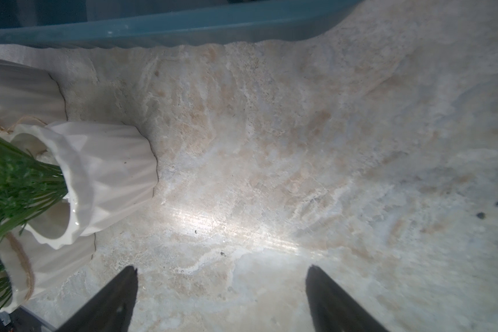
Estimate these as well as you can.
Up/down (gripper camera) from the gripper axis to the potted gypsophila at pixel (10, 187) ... up
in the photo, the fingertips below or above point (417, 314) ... above
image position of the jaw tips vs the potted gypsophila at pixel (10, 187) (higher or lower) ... lower
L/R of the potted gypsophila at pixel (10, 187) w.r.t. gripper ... left
